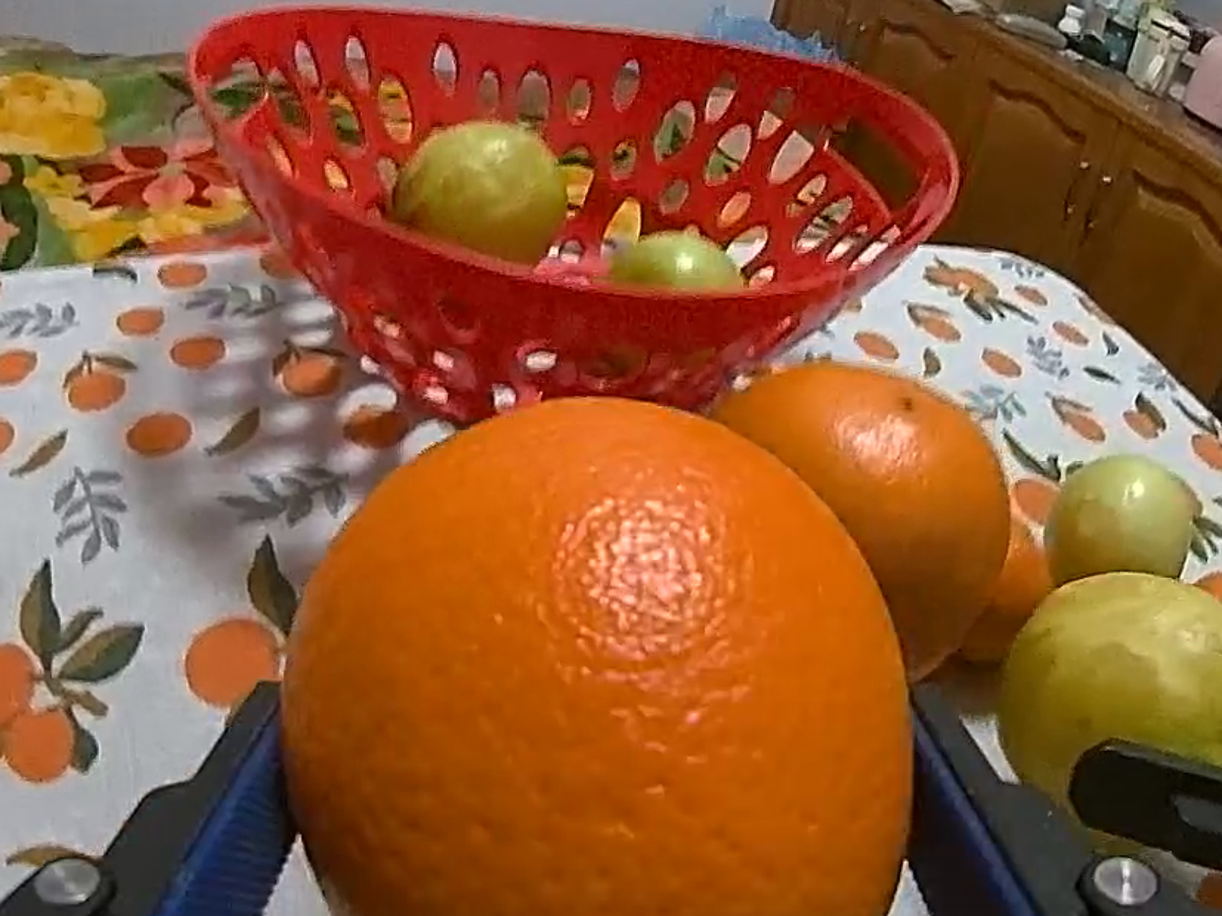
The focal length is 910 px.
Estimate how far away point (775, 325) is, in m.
0.217
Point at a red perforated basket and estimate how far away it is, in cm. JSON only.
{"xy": [712, 136], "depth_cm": 36.8}
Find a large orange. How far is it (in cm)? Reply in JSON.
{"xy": [597, 763], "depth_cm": 7.6}
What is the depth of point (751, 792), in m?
0.077
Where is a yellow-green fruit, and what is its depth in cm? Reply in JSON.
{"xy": [482, 182], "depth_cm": 30.9}
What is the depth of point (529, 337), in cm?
20.9
